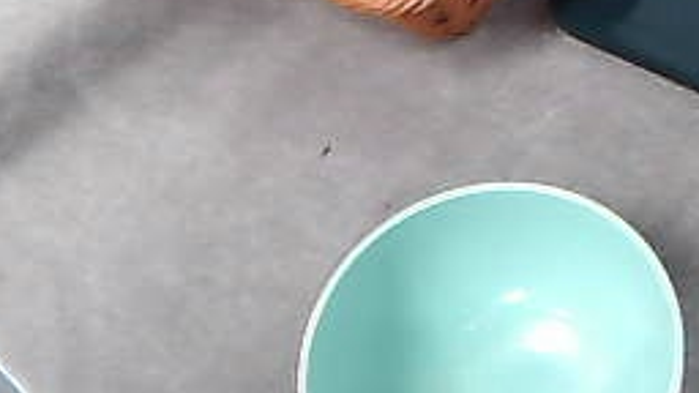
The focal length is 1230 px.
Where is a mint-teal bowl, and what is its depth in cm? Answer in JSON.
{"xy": [490, 358], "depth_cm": 42.5}
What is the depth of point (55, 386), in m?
0.49
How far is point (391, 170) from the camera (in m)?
0.50
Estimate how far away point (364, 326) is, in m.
0.42
